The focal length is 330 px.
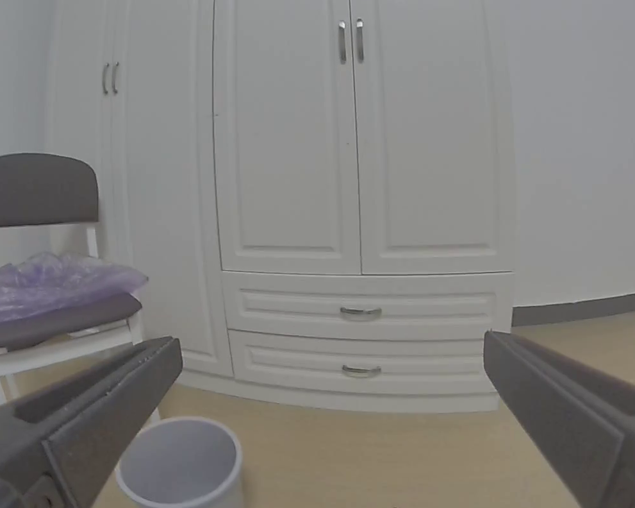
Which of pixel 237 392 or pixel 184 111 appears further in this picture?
pixel 237 392

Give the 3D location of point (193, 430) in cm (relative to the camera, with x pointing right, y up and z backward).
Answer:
(-25.1, -37.0, -64.7)

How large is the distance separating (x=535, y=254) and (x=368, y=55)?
44.56 inches

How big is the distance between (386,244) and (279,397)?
59.6 cm

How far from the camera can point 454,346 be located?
0.869 meters

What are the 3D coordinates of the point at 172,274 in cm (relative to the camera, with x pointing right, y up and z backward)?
(-45.1, -7.5, -100.4)

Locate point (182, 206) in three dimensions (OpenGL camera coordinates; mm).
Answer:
(-397, 129, -934)

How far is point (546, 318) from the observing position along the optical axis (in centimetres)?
136.0

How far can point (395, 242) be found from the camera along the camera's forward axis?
0.832 m

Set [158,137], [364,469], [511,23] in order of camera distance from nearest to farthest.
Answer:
[364,469]
[158,137]
[511,23]

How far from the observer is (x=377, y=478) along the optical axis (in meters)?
0.753

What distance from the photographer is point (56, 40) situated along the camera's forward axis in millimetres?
898

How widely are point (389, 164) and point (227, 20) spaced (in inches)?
24.13

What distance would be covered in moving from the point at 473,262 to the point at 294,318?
499 millimetres

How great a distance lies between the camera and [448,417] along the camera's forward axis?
0.928m

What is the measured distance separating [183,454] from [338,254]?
1.928 ft

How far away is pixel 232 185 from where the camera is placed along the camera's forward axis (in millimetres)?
882

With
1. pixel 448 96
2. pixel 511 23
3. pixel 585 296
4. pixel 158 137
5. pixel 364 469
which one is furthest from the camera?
pixel 585 296

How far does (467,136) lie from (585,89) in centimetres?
92.7

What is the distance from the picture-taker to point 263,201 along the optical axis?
2.877 ft

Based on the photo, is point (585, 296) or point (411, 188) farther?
point (585, 296)

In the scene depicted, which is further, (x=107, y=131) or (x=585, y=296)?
(x=585, y=296)

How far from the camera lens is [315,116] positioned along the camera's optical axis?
2.582 feet
